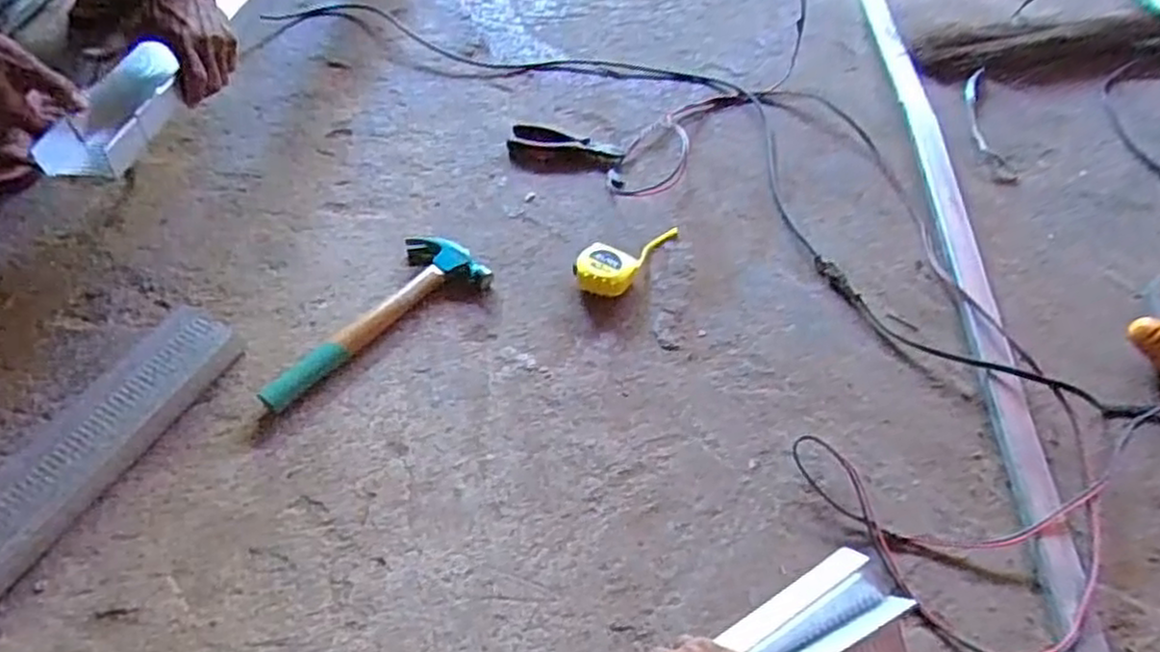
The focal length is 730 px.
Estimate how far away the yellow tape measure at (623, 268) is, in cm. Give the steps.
Edges: (577, 256), (675, 237)
Physical size across the view ≈ 12.0 cm
Size in pixels = √((675 − 577)² + (256 − 237)²) = 100 px
Distance = focal length × physical size ÷ size in pixels = 730 × 12.0 ÷ 100 = 87.6 cm
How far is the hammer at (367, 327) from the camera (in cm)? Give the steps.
Edges: (257, 396), (481, 263)
Physical size across the view ≈ 28.7 cm
Size in pixels = √((481 − 257)² + (396 − 263)²) = 261 px
Distance = focal length × physical size ÷ size in pixels = 730 × 28.7 ÷ 261 = 80.3 cm
